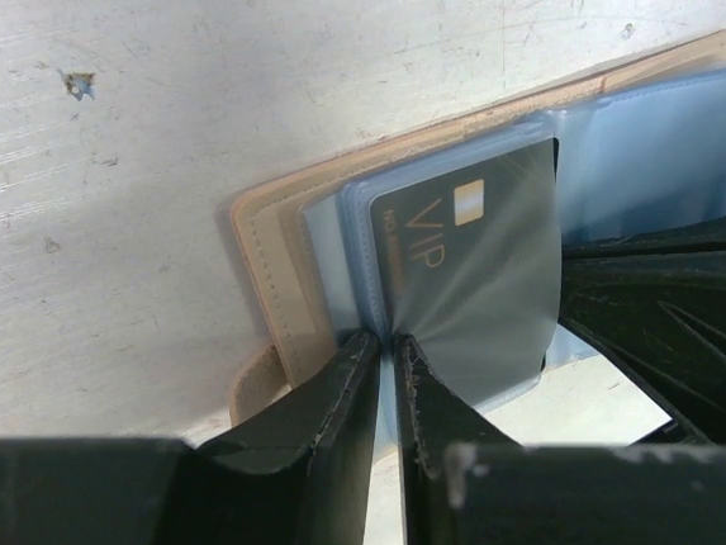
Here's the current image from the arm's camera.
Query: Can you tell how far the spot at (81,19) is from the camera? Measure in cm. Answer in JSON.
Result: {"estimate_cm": 9.4}
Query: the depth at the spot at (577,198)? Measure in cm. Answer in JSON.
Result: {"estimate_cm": 15.6}
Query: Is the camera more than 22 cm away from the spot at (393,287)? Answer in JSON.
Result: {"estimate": false}
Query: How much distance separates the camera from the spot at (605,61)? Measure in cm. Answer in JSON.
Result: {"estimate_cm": 14.4}
